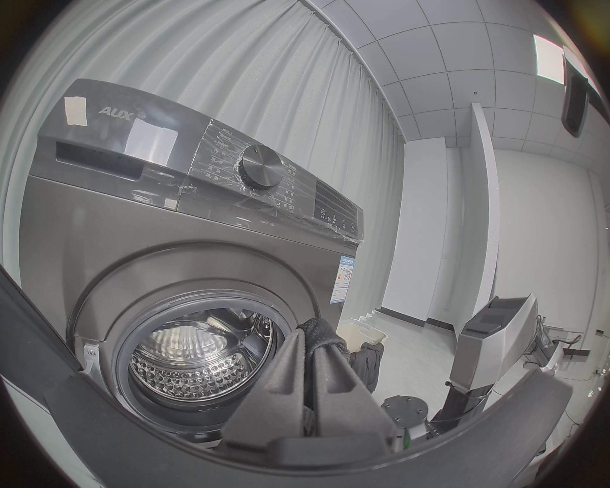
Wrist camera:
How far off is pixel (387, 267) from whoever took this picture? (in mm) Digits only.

2162

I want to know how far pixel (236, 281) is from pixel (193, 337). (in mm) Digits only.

419

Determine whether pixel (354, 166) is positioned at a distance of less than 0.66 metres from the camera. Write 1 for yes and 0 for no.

0

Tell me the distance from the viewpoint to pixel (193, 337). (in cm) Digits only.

42.4

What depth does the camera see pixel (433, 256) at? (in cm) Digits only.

193.3

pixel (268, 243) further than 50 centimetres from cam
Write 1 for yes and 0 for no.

0

